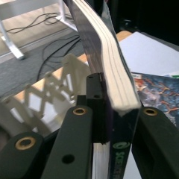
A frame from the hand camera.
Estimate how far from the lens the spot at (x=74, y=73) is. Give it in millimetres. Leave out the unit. 391
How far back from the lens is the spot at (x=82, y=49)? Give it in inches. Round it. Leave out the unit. 69
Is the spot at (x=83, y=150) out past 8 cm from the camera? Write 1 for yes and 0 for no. 0
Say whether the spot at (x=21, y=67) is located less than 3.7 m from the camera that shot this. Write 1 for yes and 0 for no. 1
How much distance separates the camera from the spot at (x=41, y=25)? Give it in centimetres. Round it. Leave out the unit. 212
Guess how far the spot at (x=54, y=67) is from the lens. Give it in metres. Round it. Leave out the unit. 1.59
